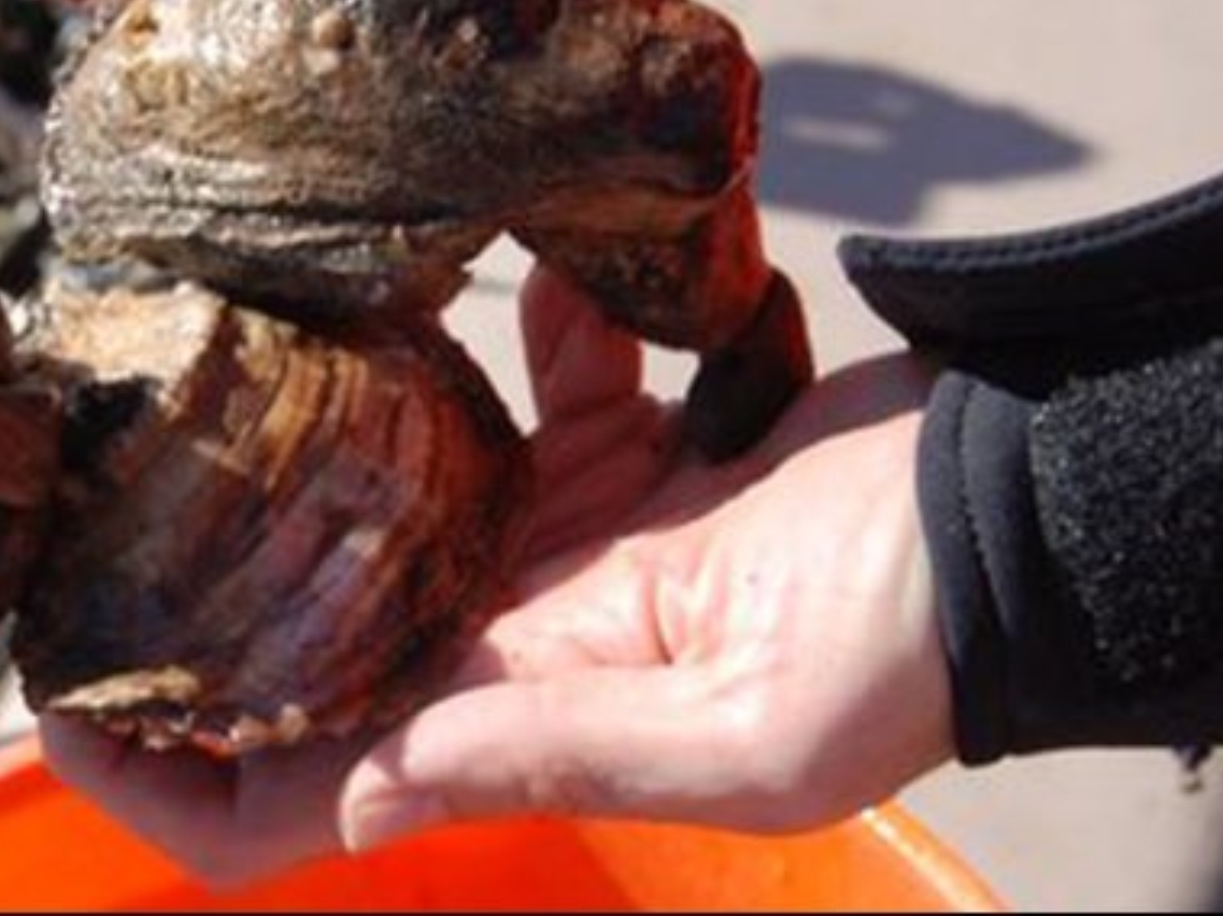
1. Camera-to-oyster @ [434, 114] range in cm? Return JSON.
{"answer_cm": 64.4}
